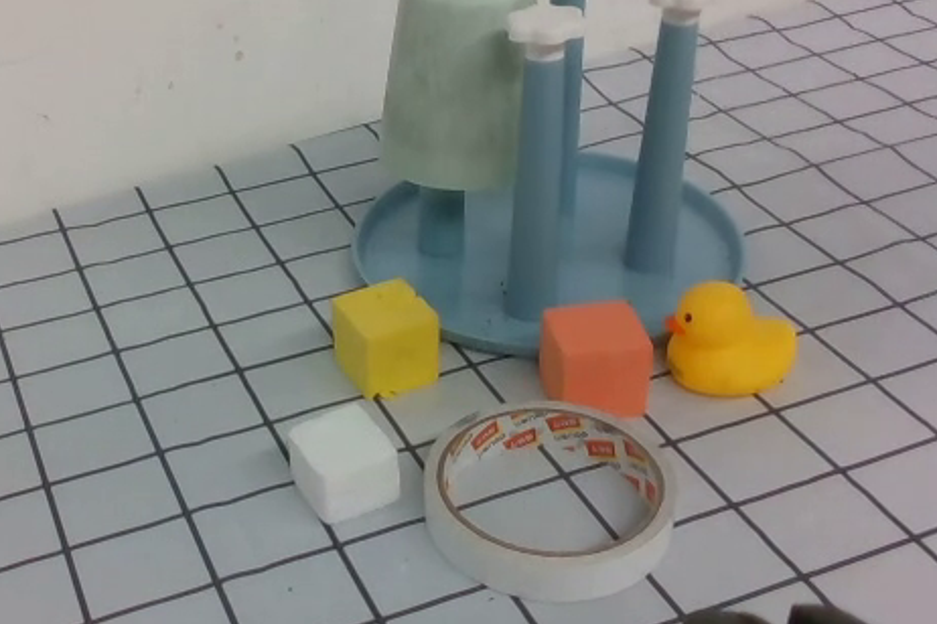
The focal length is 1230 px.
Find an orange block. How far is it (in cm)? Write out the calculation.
Position in the image: (595, 347)
Edges: (540, 359), (652, 359)
Apparent span = 652 - 540 = 112 px
Physical span ≈ 4.2 cm
Distance = focal length * physical span / apparent span = 1230 * 4.2 / 112 = 46.1 cm
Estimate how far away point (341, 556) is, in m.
0.424
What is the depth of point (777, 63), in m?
0.725
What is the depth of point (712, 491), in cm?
43.7
